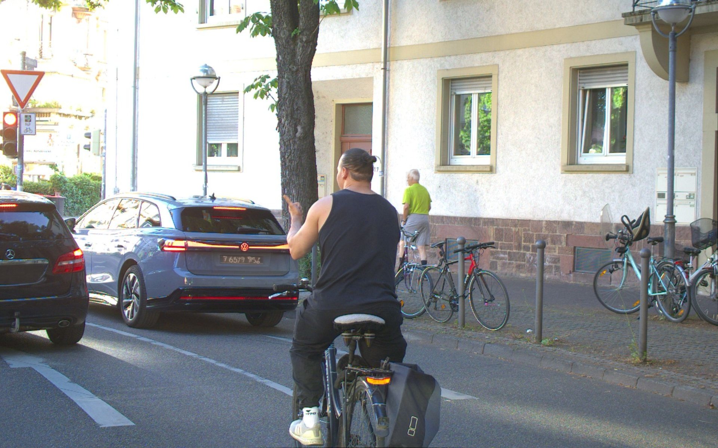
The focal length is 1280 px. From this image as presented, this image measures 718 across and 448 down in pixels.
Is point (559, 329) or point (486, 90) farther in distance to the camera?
point (486, 90)

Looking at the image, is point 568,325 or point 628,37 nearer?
point 568,325

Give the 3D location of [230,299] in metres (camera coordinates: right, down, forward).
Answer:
(-1.35, 0.85, 13.78)

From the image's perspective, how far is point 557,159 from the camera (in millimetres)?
20589

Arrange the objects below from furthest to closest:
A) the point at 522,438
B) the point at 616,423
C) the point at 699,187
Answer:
1. the point at 699,187
2. the point at 616,423
3. the point at 522,438

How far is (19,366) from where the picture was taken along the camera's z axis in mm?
11176

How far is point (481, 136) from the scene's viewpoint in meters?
22.2

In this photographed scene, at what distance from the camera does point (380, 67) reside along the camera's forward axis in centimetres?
2397

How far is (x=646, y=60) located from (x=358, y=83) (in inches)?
274

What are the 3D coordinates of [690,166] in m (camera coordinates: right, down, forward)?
(4.79, -0.75, 18.37)

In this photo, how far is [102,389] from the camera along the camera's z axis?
9830 mm

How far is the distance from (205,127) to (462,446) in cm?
2018

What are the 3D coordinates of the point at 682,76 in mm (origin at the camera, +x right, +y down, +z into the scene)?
(4557, -1990, 17910)

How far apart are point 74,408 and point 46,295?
297cm

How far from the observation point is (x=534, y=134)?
21017mm

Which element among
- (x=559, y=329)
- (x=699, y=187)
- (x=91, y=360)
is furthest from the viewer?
(x=699, y=187)

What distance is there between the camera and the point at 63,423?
28.0 feet

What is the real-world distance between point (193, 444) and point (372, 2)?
17.2 meters

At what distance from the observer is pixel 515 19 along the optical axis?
70.2 ft

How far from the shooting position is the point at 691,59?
1812 centimetres

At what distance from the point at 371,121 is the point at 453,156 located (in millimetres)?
3656

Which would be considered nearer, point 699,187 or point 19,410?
point 19,410

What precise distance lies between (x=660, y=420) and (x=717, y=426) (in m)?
0.40
